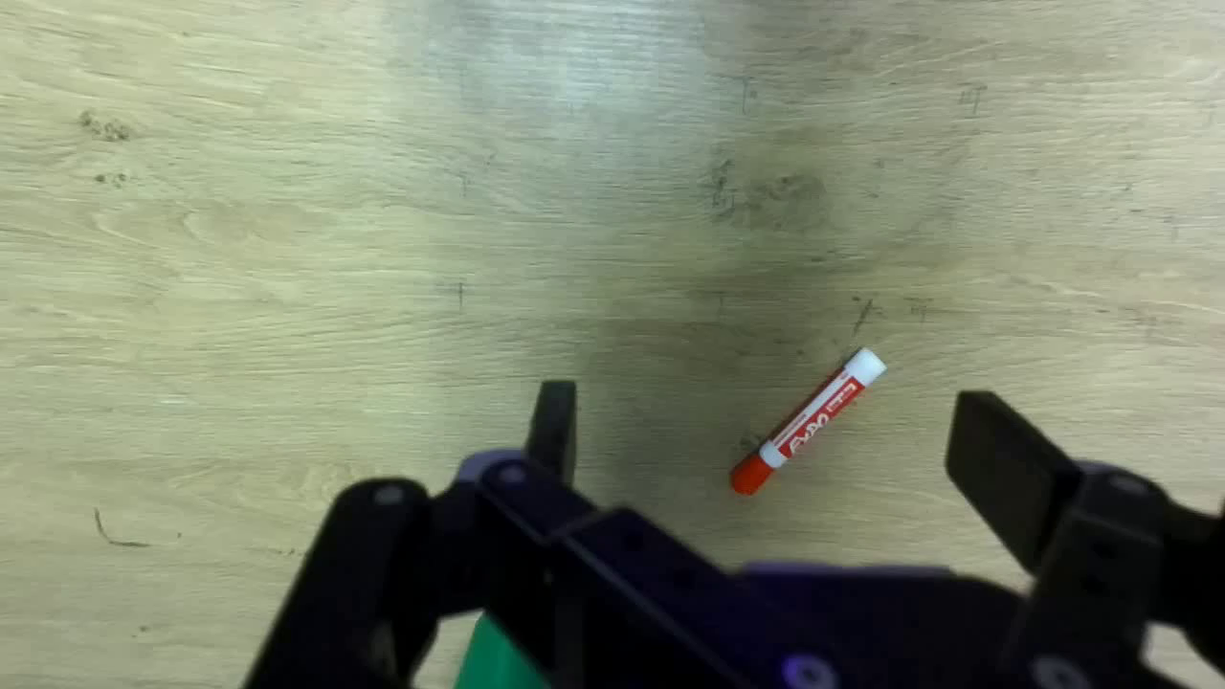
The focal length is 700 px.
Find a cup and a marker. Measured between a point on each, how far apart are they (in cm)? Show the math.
Cup: pixel (498, 660), depth ≈ 44.3 cm
Marker: pixel (809, 421), depth ≈ 43.6 cm
Offset in the image plane ≈ 24.6 cm
Depth offset = 44.3 - 43.6 = 0.7 cm
Total distance = sqrt(offset in the image plane^2 + depth offset^2) = sqrt(24.6^2 + 0.7^2) = 24.6 cm
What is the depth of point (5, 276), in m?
0.400
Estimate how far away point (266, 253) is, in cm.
39.9
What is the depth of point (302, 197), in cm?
38.9
